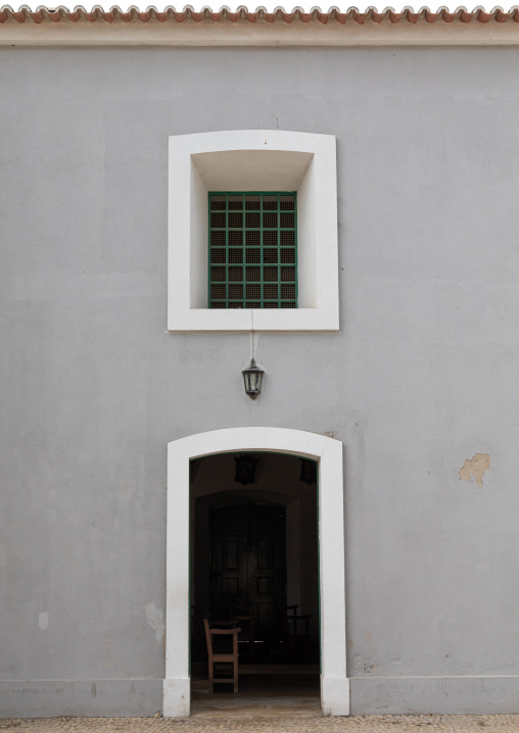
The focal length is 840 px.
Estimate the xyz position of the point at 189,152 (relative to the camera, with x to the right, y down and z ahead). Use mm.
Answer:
(-684, -2093, 8219)

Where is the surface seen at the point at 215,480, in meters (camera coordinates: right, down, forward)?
(-0.66, 1.69, 12.48)

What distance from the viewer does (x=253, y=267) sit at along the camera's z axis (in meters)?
8.78

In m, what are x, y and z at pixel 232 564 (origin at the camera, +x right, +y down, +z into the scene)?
(-0.42, 3.04, 12.92)

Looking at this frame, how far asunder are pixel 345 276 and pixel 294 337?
2.56ft

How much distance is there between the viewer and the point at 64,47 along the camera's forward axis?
8.43 meters

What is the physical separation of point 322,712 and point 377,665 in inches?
26.0

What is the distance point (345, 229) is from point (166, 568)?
3667mm

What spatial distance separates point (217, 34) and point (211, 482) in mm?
6512

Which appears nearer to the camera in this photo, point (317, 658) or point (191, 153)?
point (191, 153)

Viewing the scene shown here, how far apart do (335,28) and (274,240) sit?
217 centimetres

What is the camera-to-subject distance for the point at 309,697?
841cm

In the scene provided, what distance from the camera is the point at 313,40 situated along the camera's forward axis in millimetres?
8375

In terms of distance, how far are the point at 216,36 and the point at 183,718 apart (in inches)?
256

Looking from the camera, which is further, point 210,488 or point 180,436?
point 210,488

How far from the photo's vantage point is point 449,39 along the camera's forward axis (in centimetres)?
840

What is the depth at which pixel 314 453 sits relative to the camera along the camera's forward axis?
311 inches

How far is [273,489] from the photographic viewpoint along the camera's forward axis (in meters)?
12.6

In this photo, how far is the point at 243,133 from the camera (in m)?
8.23

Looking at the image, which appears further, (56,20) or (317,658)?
(317,658)

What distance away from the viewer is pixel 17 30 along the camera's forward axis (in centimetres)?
832
